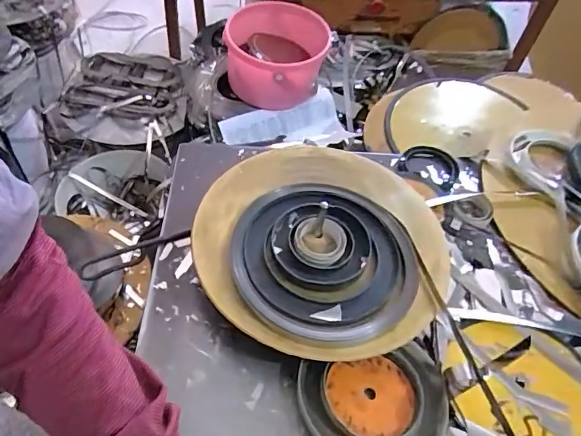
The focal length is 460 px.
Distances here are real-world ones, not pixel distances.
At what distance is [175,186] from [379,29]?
802 mm

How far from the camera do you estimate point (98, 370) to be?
30.4cm

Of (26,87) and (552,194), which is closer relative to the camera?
(552,194)

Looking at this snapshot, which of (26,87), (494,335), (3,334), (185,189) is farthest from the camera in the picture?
(26,87)

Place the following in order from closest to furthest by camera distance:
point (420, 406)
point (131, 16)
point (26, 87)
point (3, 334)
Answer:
point (3, 334) → point (420, 406) → point (26, 87) → point (131, 16)

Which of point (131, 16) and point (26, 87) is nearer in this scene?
point (26, 87)

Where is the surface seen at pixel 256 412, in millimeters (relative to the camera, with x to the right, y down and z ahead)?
(-36, 199, 474)

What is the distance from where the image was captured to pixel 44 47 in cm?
134.4

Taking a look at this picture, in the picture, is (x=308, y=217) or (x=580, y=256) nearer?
(x=308, y=217)

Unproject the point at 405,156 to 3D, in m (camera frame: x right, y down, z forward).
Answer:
(0.169, -0.093, 0.722)

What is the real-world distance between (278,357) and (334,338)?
7.5 cm

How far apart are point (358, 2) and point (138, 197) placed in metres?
0.724

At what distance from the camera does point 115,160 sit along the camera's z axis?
3.737 ft

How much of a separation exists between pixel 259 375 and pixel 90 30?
179.6 centimetres

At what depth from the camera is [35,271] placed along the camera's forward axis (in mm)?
289

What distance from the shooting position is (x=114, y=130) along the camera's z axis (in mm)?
1127

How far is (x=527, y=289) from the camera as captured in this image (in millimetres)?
609

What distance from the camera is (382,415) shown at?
47.8 centimetres

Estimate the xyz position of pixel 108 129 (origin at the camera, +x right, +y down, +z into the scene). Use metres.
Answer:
(-0.462, -0.225, 1.117)

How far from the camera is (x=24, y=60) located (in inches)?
45.03

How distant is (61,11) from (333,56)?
922mm

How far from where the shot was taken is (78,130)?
112.3 centimetres

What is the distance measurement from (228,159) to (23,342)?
17.42 inches
